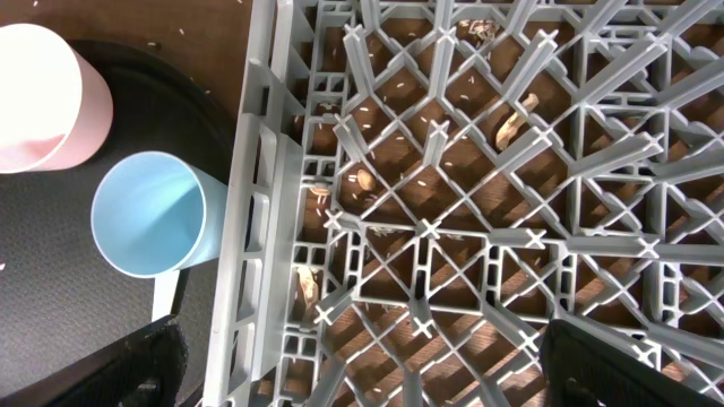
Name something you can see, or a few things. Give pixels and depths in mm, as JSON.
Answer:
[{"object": "cup", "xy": [147, 215], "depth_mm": 259}, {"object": "rack wall", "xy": [255, 226], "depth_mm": 225}]

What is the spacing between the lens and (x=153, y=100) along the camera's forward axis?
322 millimetres

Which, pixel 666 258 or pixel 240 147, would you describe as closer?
pixel 240 147

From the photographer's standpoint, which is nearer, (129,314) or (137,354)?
(137,354)

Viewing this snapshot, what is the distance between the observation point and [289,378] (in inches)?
11.13

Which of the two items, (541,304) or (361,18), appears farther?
(361,18)

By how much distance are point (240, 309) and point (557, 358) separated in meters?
0.17

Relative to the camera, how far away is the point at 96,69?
33.3 centimetres

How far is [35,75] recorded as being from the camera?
1.018ft

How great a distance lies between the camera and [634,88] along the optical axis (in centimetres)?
26.4

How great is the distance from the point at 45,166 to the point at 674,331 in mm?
468

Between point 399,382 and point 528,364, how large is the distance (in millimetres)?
89

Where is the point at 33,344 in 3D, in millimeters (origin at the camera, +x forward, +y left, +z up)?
(314, 281, -122)

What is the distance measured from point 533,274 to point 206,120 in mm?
282

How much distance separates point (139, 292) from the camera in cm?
30.6

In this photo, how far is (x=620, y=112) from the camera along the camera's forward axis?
0.26 m

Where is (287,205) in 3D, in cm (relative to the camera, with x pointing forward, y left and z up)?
(26.4, 5.1, -0.2)

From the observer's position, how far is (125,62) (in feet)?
1.06
